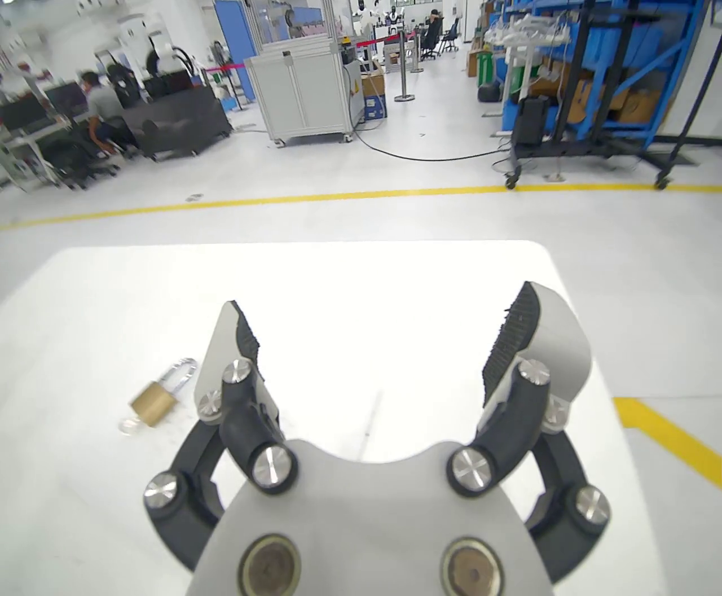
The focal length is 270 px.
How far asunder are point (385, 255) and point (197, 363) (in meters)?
0.288

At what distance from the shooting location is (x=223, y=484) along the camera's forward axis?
22.8 cm

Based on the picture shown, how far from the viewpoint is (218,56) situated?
4.954 meters

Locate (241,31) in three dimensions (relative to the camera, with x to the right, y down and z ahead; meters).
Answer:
(-2.567, -5.200, 5.050)

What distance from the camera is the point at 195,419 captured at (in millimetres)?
271

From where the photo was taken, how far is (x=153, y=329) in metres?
0.369

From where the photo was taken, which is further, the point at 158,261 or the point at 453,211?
the point at 453,211

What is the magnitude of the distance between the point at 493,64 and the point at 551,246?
4.021 m

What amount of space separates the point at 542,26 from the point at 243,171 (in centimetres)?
291.9

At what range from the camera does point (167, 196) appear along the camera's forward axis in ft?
8.577

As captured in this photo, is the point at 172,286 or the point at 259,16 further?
the point at 259,16

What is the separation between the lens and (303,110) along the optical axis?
9.196ft

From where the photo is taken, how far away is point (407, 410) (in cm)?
25.4

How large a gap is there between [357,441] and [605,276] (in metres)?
1.431

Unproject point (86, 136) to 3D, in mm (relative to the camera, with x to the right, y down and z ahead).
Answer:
(-3905, -2095, 3319)

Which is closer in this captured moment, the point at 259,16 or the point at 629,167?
the point at 629,167

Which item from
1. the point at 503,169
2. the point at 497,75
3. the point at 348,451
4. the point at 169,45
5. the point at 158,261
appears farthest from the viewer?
the point at 497,75

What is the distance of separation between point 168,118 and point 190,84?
63.1 cm

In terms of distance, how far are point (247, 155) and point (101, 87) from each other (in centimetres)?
245.1

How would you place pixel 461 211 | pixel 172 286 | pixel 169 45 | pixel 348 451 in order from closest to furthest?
pixel 348 451, pixel 172 286, pixel 461 211, pixel 169 45

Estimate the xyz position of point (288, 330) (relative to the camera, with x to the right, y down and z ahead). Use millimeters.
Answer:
(-97, 53, 335)

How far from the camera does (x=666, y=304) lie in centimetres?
102.2

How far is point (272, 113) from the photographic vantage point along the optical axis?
2.852 metres
